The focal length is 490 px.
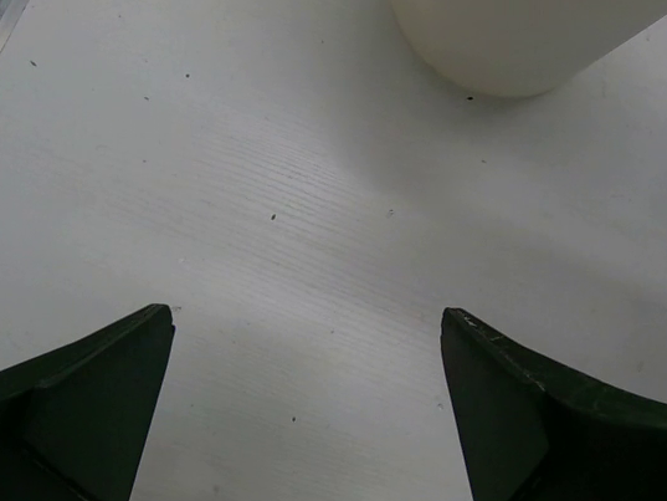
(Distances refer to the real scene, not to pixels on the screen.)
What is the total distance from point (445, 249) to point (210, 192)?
0.15 meters

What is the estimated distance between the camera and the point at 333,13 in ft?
1.08

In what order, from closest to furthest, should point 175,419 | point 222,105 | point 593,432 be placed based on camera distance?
point 593,432
point 175,419
point 222,105

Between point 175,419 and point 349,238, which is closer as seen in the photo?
point 175,419

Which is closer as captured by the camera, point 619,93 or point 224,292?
point 224,292

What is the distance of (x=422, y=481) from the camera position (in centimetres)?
29.1

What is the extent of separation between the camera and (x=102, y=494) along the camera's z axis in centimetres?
10.3

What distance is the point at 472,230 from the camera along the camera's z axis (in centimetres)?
32.1

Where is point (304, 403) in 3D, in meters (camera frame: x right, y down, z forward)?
(-0.017, 0.091, 0.286)

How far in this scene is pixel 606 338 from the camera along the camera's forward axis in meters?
0.33

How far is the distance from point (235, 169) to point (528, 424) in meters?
0.25

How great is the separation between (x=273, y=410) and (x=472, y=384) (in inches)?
7.42

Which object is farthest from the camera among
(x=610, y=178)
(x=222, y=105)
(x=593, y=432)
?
(x=610, y=178)

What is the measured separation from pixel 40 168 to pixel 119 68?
7.7 cm

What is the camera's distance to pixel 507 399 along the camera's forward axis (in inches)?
3.77

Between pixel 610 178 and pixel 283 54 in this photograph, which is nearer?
pixel 283 54

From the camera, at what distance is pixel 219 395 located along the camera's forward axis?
10.97 inches

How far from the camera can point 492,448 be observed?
104 millimetres

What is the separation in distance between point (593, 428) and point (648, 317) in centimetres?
32.4

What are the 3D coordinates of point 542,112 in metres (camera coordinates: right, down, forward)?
(0.145, -0.096, 0.344)

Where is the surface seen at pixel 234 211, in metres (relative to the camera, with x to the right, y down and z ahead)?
(-0.061, -0.023, 0.296)

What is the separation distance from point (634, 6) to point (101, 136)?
288mm

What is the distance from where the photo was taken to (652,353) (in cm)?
33.0
